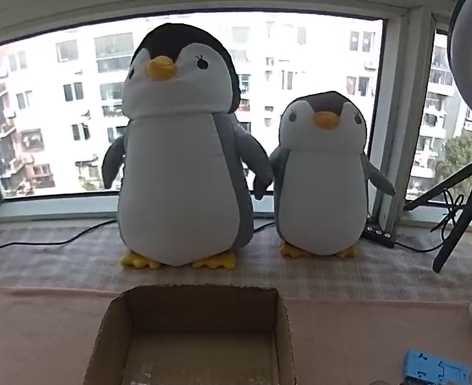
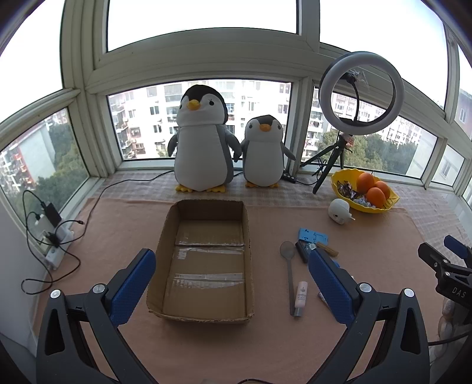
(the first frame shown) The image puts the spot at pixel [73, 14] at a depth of 471 millimeters.
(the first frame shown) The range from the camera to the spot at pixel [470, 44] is 340 millimeters.
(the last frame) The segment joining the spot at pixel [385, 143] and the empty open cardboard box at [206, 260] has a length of 838 millimeters.
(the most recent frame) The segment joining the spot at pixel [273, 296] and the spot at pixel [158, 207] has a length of 369 millimeters.
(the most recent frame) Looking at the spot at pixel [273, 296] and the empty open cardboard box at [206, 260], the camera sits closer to the spot at pixel [273, 296].
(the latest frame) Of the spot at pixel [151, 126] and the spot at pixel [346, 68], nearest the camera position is the spot at pixel [346, 68].
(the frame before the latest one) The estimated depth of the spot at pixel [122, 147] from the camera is 502 millimeters.
